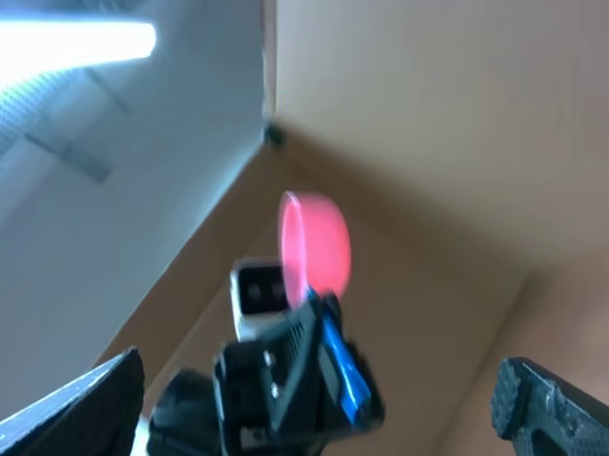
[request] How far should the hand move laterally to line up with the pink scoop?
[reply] left 0.008 metres
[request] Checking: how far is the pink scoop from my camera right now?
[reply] 0.239 metres
